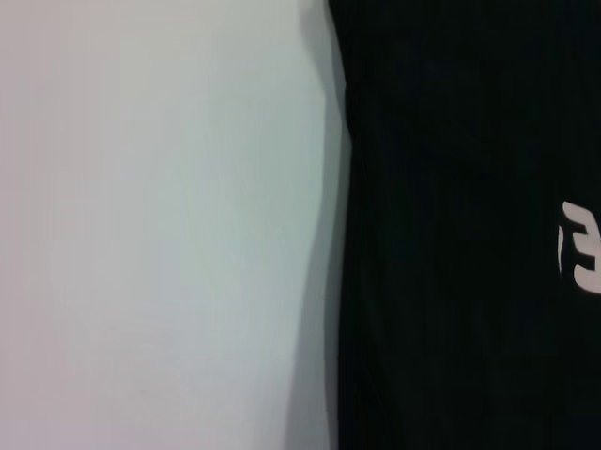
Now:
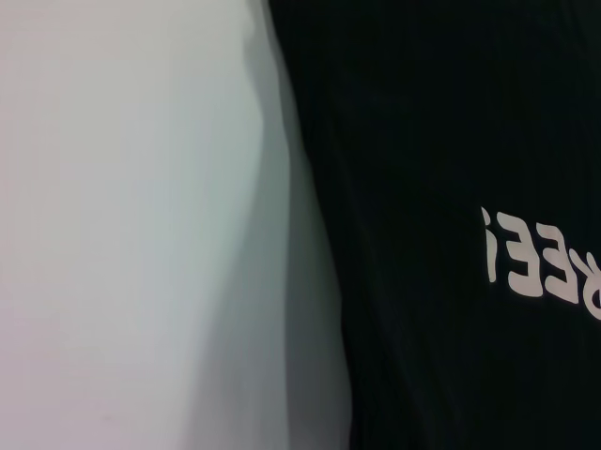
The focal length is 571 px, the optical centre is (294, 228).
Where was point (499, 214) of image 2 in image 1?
[565, 203]
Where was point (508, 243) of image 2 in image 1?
[575, 235]
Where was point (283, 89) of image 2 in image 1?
[339, 63]
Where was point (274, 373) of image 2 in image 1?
[326, 357]
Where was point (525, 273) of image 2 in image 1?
[592, 268]
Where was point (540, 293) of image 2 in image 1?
out of view
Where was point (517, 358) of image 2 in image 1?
[583, 357]
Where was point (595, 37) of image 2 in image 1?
out of view
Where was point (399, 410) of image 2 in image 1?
[458, 404]
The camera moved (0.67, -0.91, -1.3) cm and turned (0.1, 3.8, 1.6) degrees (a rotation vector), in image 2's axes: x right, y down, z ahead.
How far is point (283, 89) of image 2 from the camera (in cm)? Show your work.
In image 1: (339, 63)
Lens distortion: small
Corrected for the turn = (339, 63) rotated by (-0.1, -3.8, -1.6) degrees = (296, 64)
Shift in y = 64 − 89 = -25 px
Pixels from centre = 64 − 228 = -164 px
Depth = (focal length × move down − pixels from centre × move ahead) / shift = (571 × (-0.91) − (-164) × (-1.3)) / (-25) = (-519.61 − 213.2) / (-25) = -732.81 / (-25) = 29.3 cm
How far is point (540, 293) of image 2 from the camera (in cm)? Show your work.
In image 1: out of view, so can't triangulate
Depth ≈ 35.2 cm
